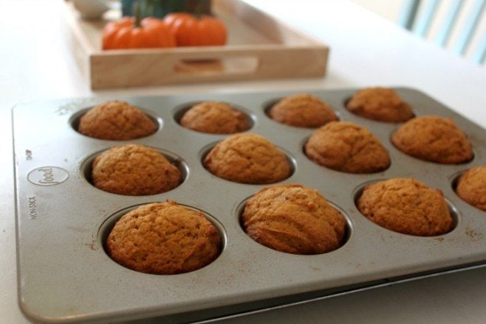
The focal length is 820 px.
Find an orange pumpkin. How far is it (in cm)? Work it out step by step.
Position in the image: (137, 34)
Opposite edges: (103, 34), (173, 34)
Apparent size = 173 − 103 = 70 px
True size ≈ 7.3 cm
Depth = focal length × true size / apparent size = 820 × 7.3 / 70 = 85.5 cm
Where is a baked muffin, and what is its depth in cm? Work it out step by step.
Position in the image: (163, 239)
Opposite edges: (106, 241), (219, 239)
Apparent size = √((219 − 106)² + (241 − 239)²) = 113 px
True size ≈ 7.4 cm
Depth = focal length × true size / apparent size = 820 × 7.4 / 113 = 53.7 cm
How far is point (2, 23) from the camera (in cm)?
100.4
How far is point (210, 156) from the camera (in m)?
0.641
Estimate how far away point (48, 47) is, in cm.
92.8
